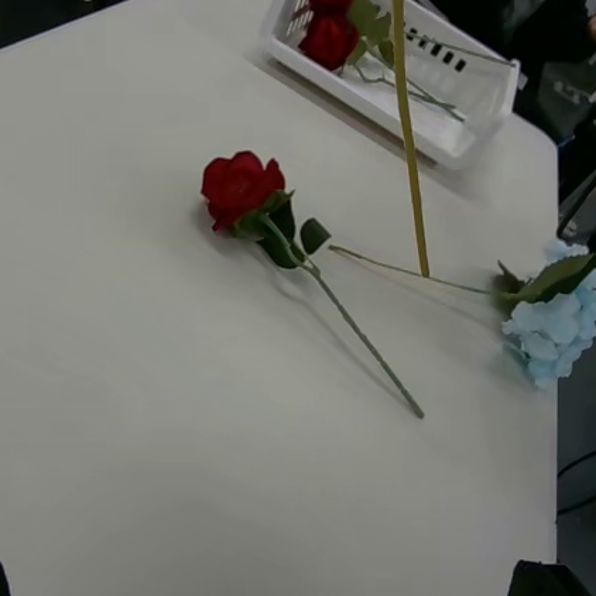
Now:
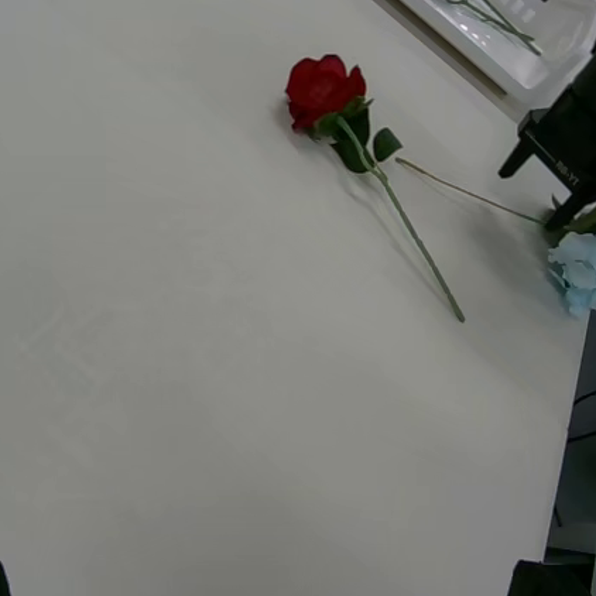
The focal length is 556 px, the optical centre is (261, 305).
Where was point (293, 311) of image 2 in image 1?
[227, 440]
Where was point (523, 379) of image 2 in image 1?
[497, 473]
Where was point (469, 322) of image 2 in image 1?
[429, 417]
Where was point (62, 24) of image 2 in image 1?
out of view
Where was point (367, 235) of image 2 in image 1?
[306, 335]
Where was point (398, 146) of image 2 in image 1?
[327, 235]
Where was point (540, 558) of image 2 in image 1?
out of view
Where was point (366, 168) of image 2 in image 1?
[295, 264]
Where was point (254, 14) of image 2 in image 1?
[165, 117]
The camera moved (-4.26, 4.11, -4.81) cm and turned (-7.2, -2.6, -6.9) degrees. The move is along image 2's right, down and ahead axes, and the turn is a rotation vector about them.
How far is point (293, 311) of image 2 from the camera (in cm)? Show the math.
Match in image 1: (227, 440)
Lens distortion: small
Corrected for the turn = (227, 440) rotated by (7.2, 2.6, 6.9) degrees = (241, 364)
Parallax in y = 364 - 311 = 53 px
Pixels from centre = 364 - 305 = 59 px
Depth = (focal length · move down - pixels from centre · move ahead) / parallax = (556 · 4.11 - 59 · (-4.81)) / 53 = (2285.16 - (-283.79)) / 53 = 2568.95 / 53 = 48.5 cm
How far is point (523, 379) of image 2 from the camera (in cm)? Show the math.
Match in image 1: (497, 473)
Lens distortion: small
Corrected for the turn = (497, 473) rotated by (7.2, 2.6, 6.9) degrees = (501, 430)
Parallax in y = 430 - 379 = 51 px
Pixels from centre = 430 - 305 = 125 px
Depth = (focal length · move down - pixels from centre · move ahead) / parallax = (556 · 4.11 - 125 · (-4.81)) / 51 = (2285.16 - (-601.25)) / 51 = 2886.41 / 51 = 56.6 cm
